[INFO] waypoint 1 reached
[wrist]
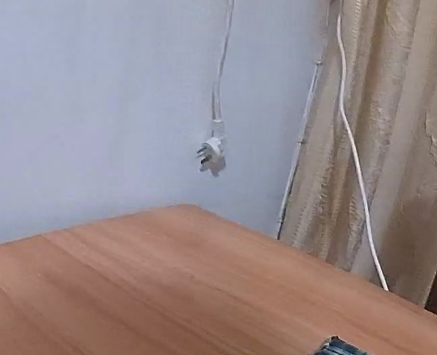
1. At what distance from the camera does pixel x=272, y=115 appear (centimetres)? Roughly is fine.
79cm.
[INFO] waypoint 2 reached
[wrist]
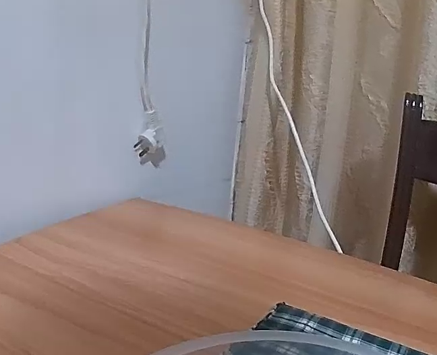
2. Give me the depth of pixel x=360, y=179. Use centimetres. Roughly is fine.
75cm.
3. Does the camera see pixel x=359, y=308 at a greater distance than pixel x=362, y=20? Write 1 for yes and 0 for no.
0
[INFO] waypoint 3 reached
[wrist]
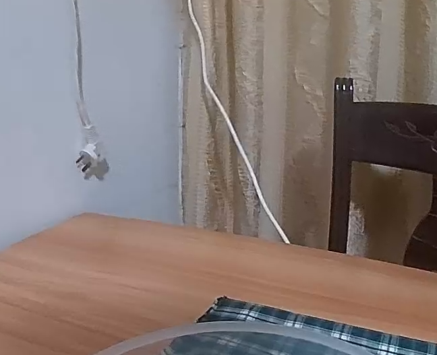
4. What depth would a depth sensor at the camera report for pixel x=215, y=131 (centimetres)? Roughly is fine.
77cm.
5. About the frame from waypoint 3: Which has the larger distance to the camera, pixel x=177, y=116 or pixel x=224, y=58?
Pixel x=177, y=116.
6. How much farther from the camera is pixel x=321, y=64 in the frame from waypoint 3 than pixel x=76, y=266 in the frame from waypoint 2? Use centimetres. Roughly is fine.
31cm.
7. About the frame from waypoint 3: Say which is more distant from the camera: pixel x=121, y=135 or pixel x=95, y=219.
Pixel x=121, y=135.
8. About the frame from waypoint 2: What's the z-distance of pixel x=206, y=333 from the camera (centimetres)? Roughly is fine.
30cm.
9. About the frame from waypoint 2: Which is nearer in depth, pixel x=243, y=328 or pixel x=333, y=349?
Pixel x=333, y=349.
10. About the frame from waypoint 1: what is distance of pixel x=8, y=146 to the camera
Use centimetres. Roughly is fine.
43cm.
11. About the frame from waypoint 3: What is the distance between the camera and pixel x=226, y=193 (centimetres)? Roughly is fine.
80cm.
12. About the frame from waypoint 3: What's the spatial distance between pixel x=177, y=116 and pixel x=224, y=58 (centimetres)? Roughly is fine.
19cm.
